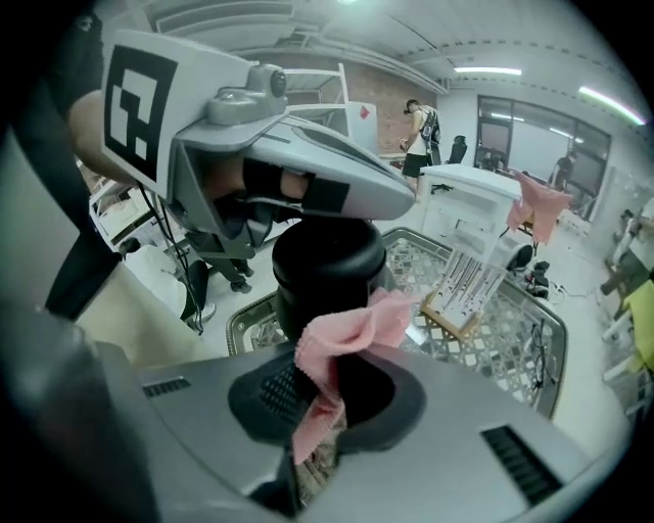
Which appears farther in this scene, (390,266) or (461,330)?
(390,266)

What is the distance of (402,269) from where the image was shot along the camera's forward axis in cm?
38.8

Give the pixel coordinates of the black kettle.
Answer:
(328,269)

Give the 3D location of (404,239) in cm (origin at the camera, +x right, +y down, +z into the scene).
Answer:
(24.3, -7.5, 48.2)

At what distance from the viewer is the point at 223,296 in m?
1.288

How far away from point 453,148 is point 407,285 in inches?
125.91

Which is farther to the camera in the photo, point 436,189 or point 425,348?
point 436,189

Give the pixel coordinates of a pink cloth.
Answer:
(352, 330)

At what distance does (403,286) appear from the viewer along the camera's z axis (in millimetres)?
345

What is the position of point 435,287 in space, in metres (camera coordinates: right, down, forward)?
(0.192, 0.047, 0.249)

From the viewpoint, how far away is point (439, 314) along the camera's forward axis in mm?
252

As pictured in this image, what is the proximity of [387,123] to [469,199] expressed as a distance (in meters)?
2.695

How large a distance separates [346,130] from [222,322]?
2.454 m

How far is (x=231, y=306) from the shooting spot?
1188 millimetres

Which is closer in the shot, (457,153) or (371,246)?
(371,246)

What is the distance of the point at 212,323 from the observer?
1.084 m

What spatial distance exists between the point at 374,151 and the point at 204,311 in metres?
2.781

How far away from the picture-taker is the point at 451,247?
40.3 cm

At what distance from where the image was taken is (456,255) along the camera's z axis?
208 millimetres
